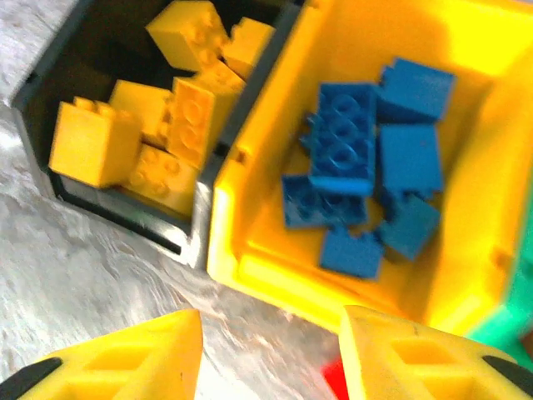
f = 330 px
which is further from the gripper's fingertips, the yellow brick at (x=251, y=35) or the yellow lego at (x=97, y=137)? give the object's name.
yellow brick
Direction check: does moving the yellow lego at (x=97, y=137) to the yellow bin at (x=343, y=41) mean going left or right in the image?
right
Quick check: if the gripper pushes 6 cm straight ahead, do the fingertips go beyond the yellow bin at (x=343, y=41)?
No.
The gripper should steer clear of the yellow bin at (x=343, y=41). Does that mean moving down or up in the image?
down
